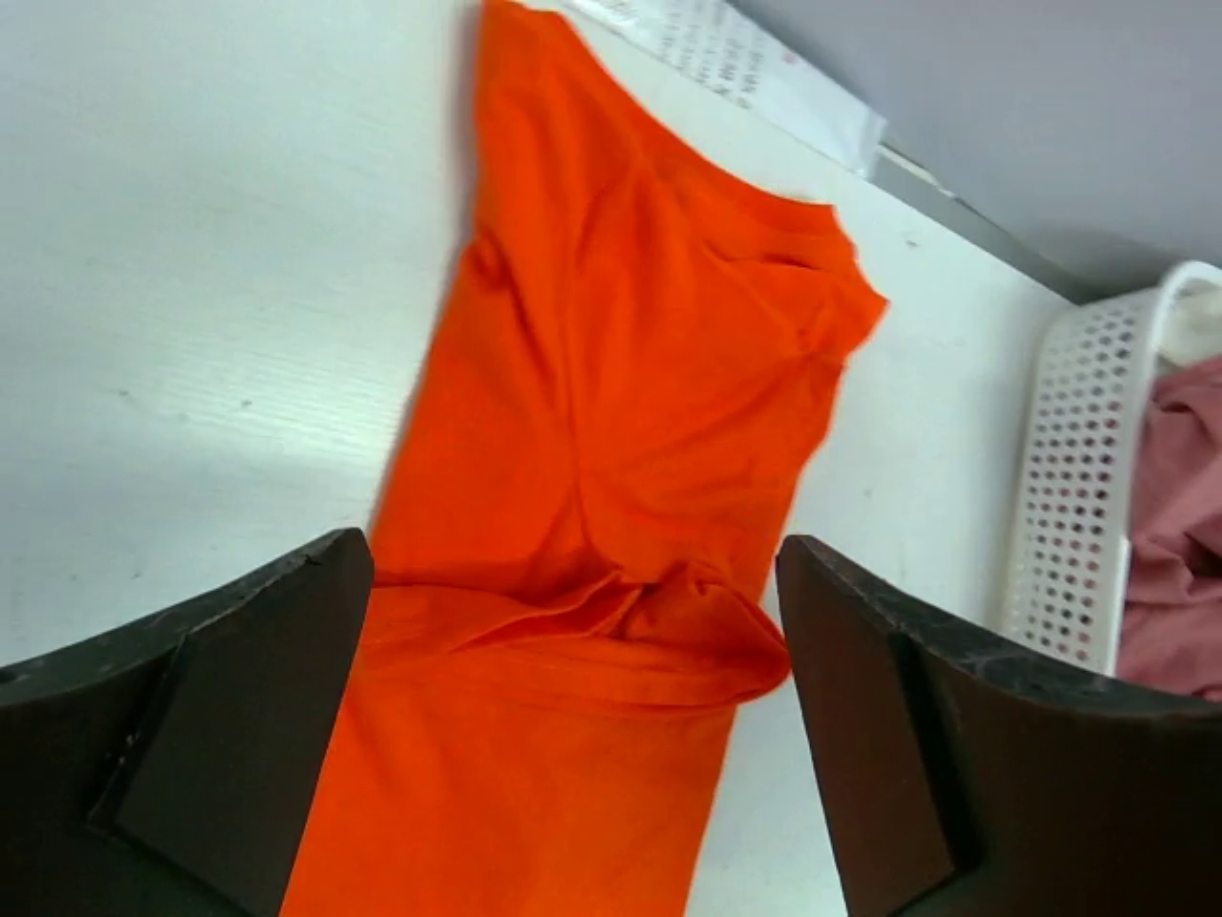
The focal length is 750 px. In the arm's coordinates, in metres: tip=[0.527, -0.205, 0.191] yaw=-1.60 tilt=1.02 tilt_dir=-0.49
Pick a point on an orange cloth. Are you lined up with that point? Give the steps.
Orange cloth: pixel (655, 319)
Spot straight below the gripper: (330, 503)
Gap right in the picture ≈ 0.144 m
Gap up in the picture ≈ 0.081 m
Picture right, in the arm's axes = (cos(yaw), sin(yaw)) = (cos(-1.60), sin(-1.60)) = (-0.029, -1.000)
Picture up, in the arm's axes = (-sin(yaw), cos(yaw)) = (1.000, -0.029)
Move = gap right * picture right + gap up * picture up = 0.144 * (-0.029, -1.000) + 0.081 * (1.000, -0.029) = (0.077, -0.146) m
Goal = tip + move = (0.527, -0.205) + (0.077, -0.146) = (0.604, -0.351) m
Distance to move = sqrt(0.077^2 + (-0.146)^2) = 0.165 m
Lined up (within 0.02 m)? 0.165 >= 0.02, so no
